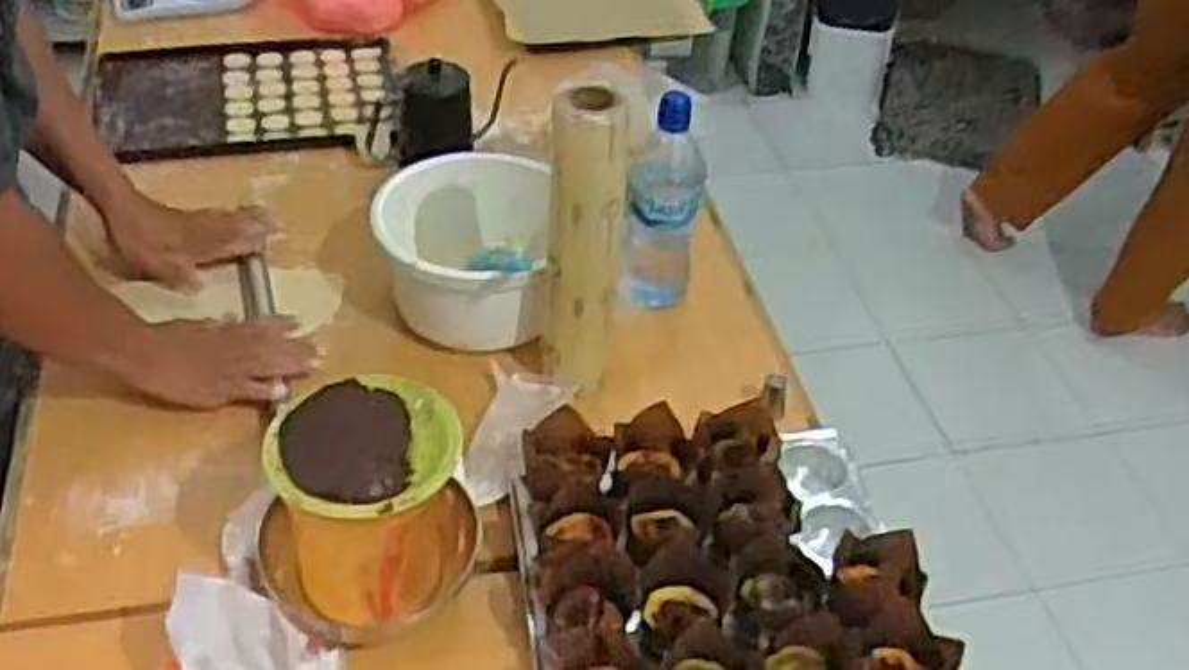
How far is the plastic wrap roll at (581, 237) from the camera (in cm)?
109.1
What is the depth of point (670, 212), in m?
1.182
